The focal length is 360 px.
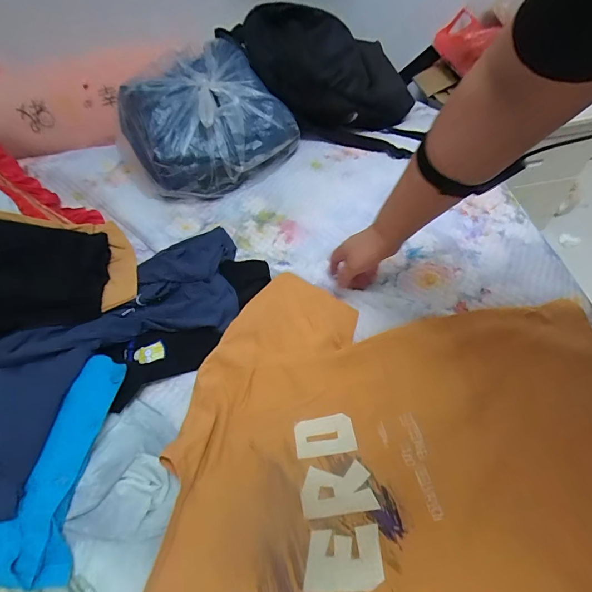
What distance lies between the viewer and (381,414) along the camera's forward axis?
0.547m

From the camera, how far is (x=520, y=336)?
601 millimetres

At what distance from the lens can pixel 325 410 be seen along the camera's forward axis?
55.5 centimetres

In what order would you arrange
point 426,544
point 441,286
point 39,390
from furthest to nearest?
point 441,286, point 39,390, point 426,544

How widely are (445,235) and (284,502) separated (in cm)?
57.6

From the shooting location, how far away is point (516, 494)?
20.15 inches

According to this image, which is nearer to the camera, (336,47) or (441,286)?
(441,286)

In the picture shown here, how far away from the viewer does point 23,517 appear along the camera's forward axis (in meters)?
0.456

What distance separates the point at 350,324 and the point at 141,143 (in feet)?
2.042

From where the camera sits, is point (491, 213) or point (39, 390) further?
point (491, 213)

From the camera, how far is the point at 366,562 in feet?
1.399

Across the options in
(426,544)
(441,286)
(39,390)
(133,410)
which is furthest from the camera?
(441,286)

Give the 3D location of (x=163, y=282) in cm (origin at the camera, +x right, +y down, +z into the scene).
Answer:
(-24.7, -2.5, 67.9)

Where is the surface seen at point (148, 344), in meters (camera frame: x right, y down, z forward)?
(-0.252, 0.082, 0.621)

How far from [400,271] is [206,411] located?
0.437m

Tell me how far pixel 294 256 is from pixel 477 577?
576 millimetres

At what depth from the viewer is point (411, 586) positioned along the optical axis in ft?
1.366

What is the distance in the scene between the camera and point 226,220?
836 millimetres

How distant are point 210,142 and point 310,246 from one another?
13.35 inches

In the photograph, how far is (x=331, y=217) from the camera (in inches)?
32.21

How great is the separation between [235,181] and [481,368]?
0.661 metres

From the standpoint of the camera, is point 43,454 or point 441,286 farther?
point 441,286

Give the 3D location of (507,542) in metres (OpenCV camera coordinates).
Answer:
(0.274, 0.319, 0.471)
